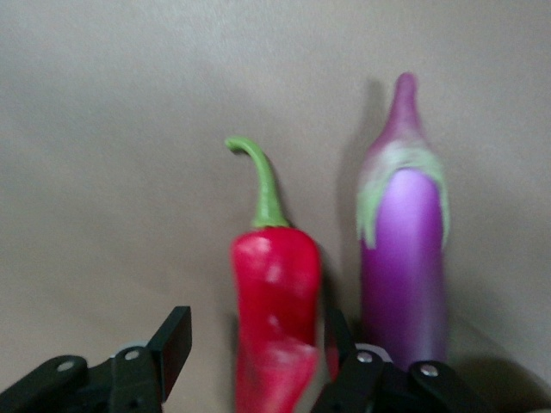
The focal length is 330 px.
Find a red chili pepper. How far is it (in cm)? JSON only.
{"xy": [273, 318], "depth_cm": 13.2}
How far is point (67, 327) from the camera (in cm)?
19.0
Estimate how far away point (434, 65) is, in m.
0.15
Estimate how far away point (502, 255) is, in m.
0.16
